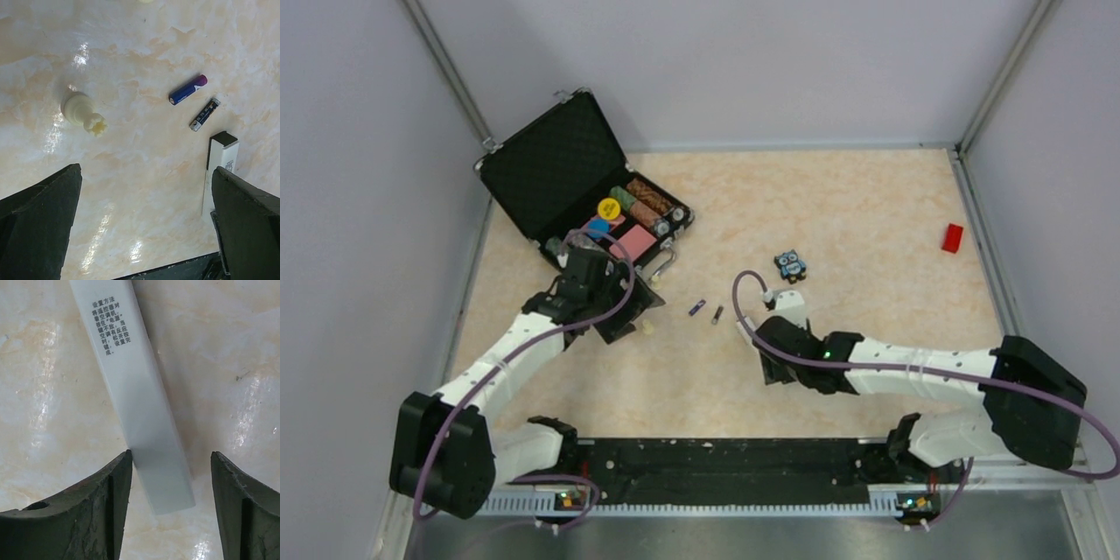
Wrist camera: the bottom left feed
Determine if the remote at 132,379 is positioned left of the end effector. Reply YES or NO.
Answer:
YES.
